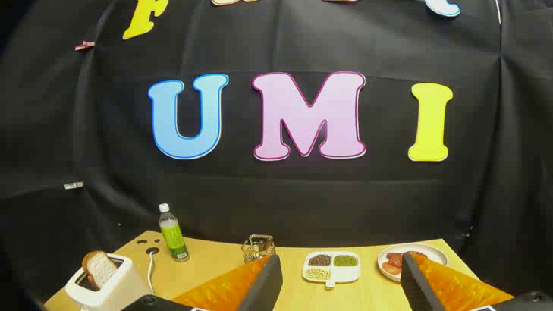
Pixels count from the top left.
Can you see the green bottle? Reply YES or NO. YES
